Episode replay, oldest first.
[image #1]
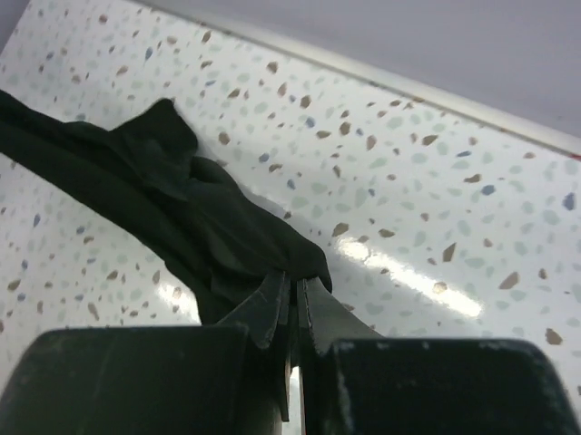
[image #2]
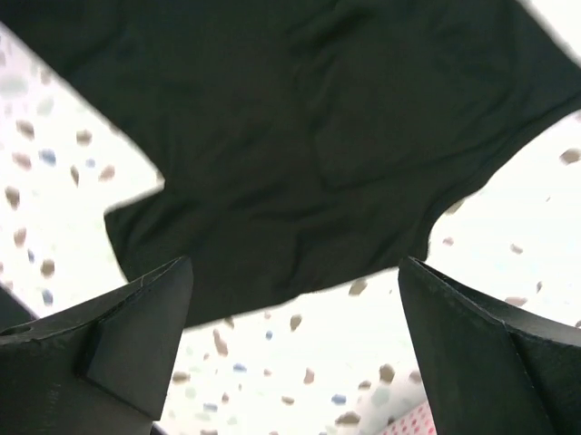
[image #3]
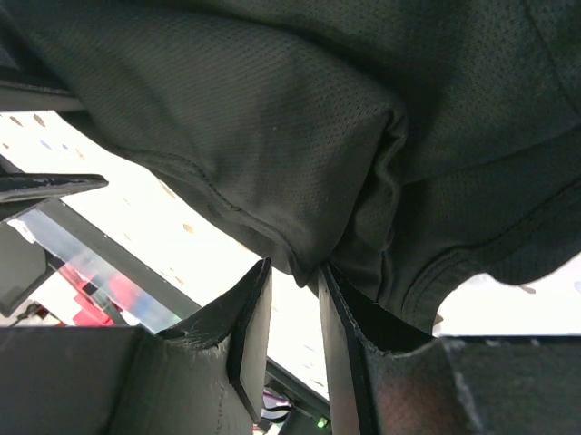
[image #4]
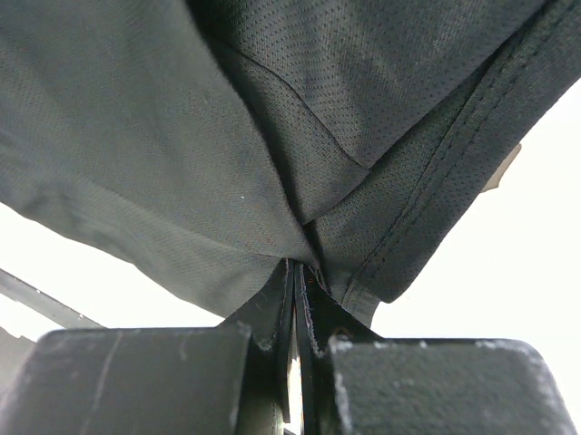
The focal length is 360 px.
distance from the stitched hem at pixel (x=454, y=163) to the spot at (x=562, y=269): 4.6 centimetres
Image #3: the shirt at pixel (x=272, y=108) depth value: 10.6 centimetres
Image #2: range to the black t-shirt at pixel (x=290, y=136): 32.5 centimetres
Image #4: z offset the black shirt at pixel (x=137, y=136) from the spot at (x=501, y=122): 5.7 centimetres
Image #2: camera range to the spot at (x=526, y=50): 30.5 centimetres
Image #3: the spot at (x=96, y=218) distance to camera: 39.0 centimetres
